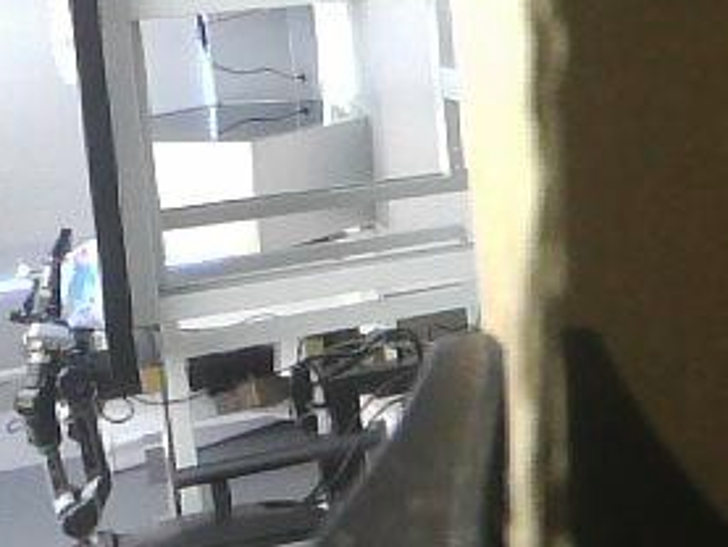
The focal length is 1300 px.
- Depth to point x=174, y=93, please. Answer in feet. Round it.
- 19ft.
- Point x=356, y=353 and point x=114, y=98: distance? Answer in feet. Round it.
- 4ft.
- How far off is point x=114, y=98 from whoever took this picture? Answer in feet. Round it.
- 8ft.
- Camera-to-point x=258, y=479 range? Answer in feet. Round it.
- 10ft.
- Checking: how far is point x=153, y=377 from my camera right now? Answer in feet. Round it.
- 10ft.
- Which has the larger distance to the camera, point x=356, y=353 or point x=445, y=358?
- Point x=356, y=353.
